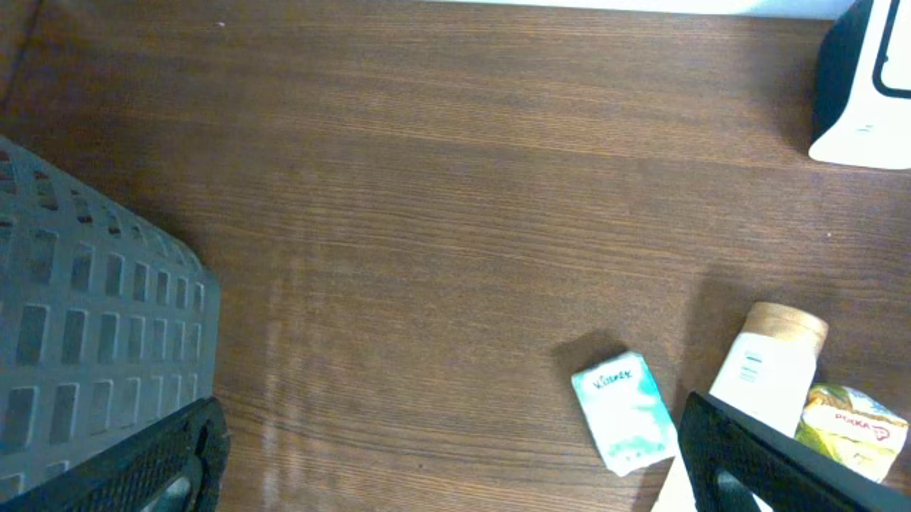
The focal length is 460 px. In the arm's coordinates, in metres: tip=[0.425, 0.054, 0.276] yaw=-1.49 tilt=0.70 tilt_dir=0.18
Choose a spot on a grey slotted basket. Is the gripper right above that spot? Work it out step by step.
Grey slotted basket: at (108, 290)
Spot straight below the gripper: (485, 385)
Error right in the image ≈ -0.208 m
Error up in the image ≈ 0.053 m
Image right, in the arm's axes = (cos(yaw), sin(yaw)) = (cos(-1.49), sin(-1.49)) = (0.081, -0.997)
Image up, in the arm's axes = (-sin(yaw), cos(yaw)) = (0.997, 0.081)
Move = error right × image right + error up × image up = -0.208 × (0.081, -0.997) + 0.053 × (0.997, 0.081) = (0.036, 0.212) m
Goal = tip + move = (0.425, 0.054) + (0.036, 0.212) = (0.461, 0.266) m
Distance to move = √(0.036² + 0.212²) = 0.215 m
Lined up (within 0.02 m)? 0.215 ≥ 0.02, so no
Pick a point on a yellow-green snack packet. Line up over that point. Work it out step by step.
Yellow-green snack packet: at (849, 427)
Spot straight below the gripper: (485, 385)
Error right in the image ≈ 0.248 m
Error up in the image ≈ -0.025 m
Image right, in the arm's axes = (cos(yaw), sin(yaw)) = (cos(-1.49), sin(-1.49)) = (0.081, -0.997)
Image up, in the arm's axes = (-sin(yaw), cos(yaw)) = (0.997, 0.081)
Move = error right × image right + error up × image up = 0.248 × (0.081, -0.997) + (-0.025) × (0.997, 0.081) = (-0.005, -0.249) m
Goal = tip + move = (0.425, 0.054) + (-0.005, -0.249) = (0.420, -0.195) m
Distance to move = √((-0.005)² + (-0.249)²) = 0.249 m
Lined up before the move (within 0.02 m)? 0.249 ≥ 0.02, so no
